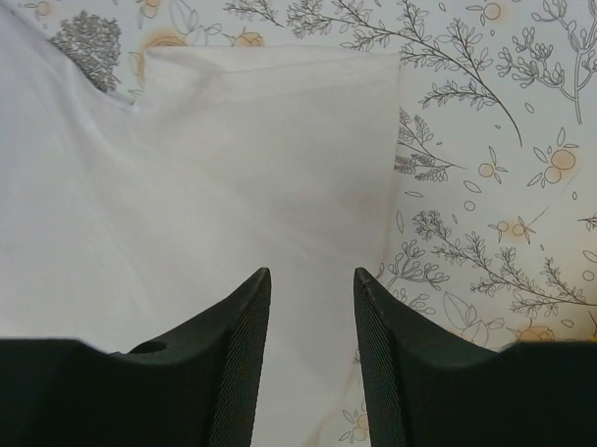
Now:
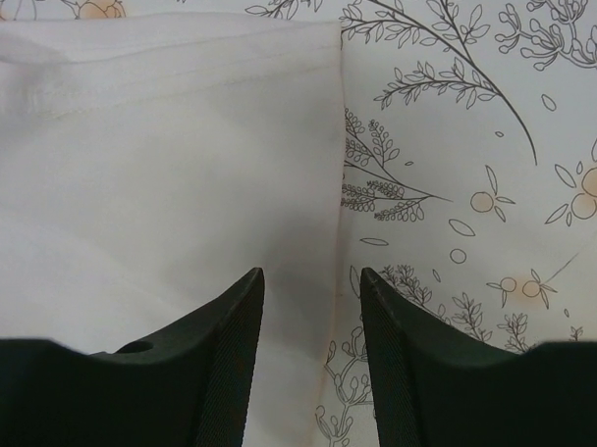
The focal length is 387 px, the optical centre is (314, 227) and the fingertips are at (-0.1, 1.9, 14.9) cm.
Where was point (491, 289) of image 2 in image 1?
[491, 229]
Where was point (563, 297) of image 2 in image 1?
[539, 236]
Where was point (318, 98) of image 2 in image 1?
[382, 100]
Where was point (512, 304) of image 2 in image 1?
[505, 240]
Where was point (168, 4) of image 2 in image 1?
[291, 39]
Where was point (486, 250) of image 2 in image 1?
[488, 202]
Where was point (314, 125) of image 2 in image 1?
[379, 117]
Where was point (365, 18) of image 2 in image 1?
[415, 52]
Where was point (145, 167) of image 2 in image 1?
[267, 139]
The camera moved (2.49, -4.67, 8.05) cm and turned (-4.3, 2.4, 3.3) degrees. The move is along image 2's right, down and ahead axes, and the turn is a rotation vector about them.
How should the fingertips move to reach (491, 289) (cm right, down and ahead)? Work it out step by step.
Match in image 1: (491, 229)
Lens distortion: small
Without the rotation = (491, 229) rotated by (4.3, -2.4, -3.3) degrees = (471, 191)
Shift in y = 191 − 289 = -98 px
Pixels from centre = 191 − 227 = -36 px
Depth = (focal length × move down − pixels from centre × move ahead) / shift = (387 × (-4.67) − (-36) × 8.05) / (-98) = (-1807.29 − (-289.8)) / (-98) = -1517.49 / (-98) = 15.5 cm
Right of the camera = (x − centre x) × depth / focal length = (491 − 314) × 15.5 / 387 = 7.1 cm
Down from the camera = (y − centre y) × depth / focal length = (289 − 227) × 15.5 / 387 = 2.5 cm
From the fingertips = (right, down, depth) − fingertips = (7.1, 2.5, 15.5) − (-0.1, 1.9, 14.9) = (7.2, 0.6, 0.6) cm
Would closing now pinch that exact spot? no
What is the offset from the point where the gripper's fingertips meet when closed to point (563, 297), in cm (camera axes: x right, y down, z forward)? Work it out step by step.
Match in image 1: (539, 236)
Lens distortion: small
Without the rotation = (539, 236) rotated by (4.3, -2.4, -3.3) degrees = (518, 195)
Shift in y = 195 − 297 = -102 px
Pixels from centre = 195 − 227 = -32 px
Depth = (focal length × move down − pixels from centre × move ahead) / shift = (387 × (-4.67) − (-32) × 8.05) / (-102) = (-1807.29 − (-257.6)) / (-102) = -1549.69 / (-102) = 15.2 cm
Right of the camera = (x − centre x) × depth / focal length = (563 − 314) × 15.2 / 387 = 9.8 cm
Down from the camera = (y − centre y) × depth / focal length = (297 − 227) × 15.2 / 387 = 2.7 cm
From the fingertips = (right, down, depth) − fingertips = (9.8, 2.7, 15.2) − (-0.1, 1.9, 14.9) = (9.9, 0.8, 0.3) cm
Would closing now pinch that exact spot? no
